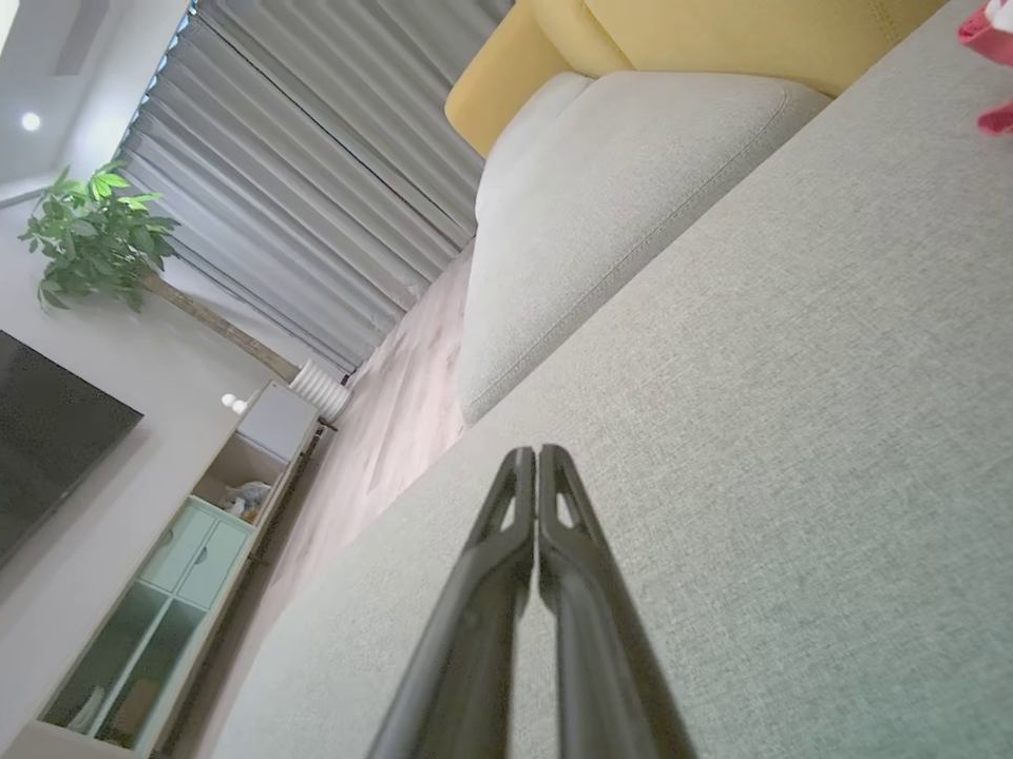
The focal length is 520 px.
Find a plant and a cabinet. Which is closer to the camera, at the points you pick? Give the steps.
Plant: at (99, 232), depth ≈ 274.1 cm
Cabinet: at (173, 570), depth ≈ 201.3 cm
Depths: 201.3 < 274.1
Closer to the camera: cabinet
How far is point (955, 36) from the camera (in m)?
0.297
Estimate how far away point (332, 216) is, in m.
3.538
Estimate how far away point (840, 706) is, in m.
0.150
